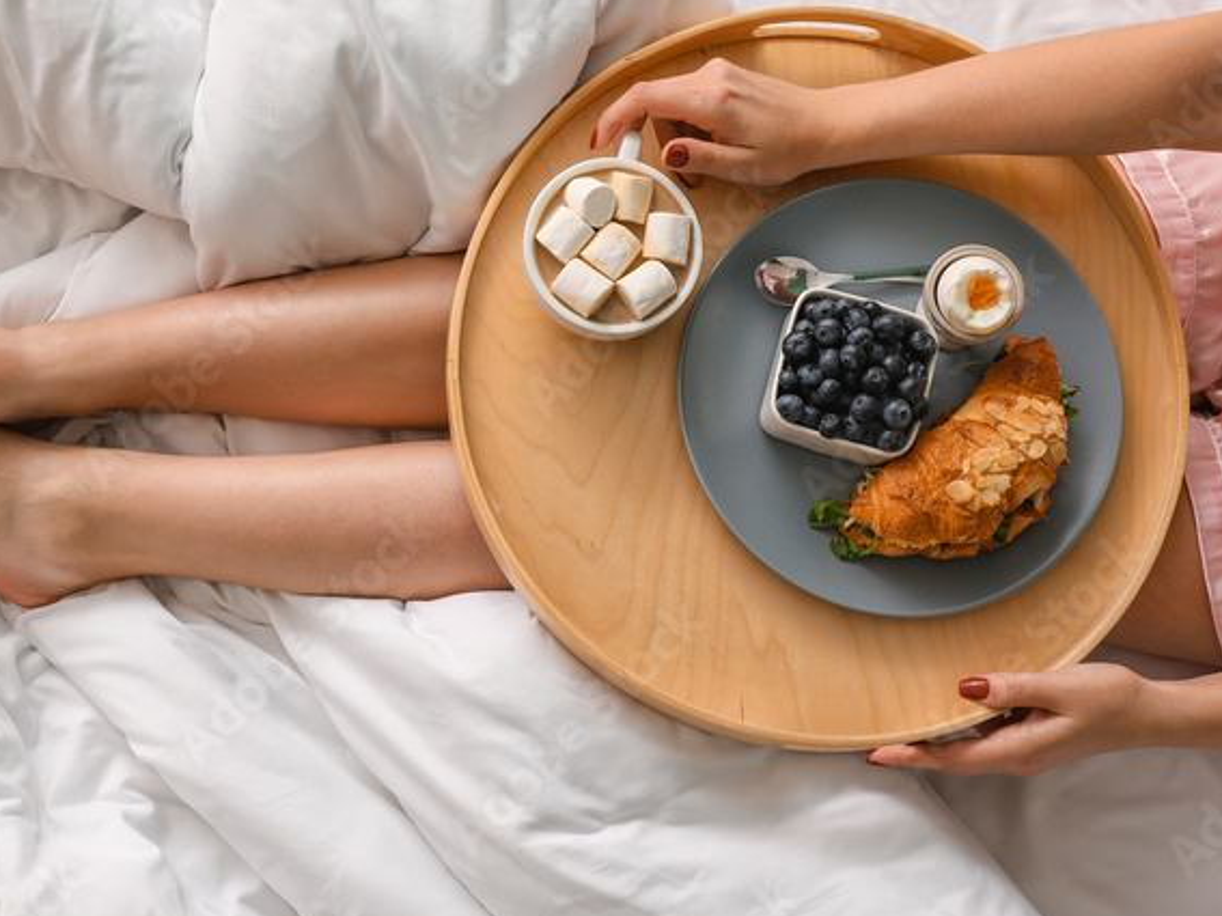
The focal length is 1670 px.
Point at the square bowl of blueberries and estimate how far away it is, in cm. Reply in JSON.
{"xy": [850, 378], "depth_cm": 91.8}
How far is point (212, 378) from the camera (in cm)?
108.6
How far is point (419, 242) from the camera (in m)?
1.088
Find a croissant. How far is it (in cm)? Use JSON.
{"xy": [970, 466], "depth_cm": 90.4}
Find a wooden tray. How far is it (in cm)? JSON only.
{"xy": [647, 501], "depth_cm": 96.6}
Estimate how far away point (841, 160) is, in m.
0.978
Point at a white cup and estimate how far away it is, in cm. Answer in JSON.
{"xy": [552, 266], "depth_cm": 97.0}
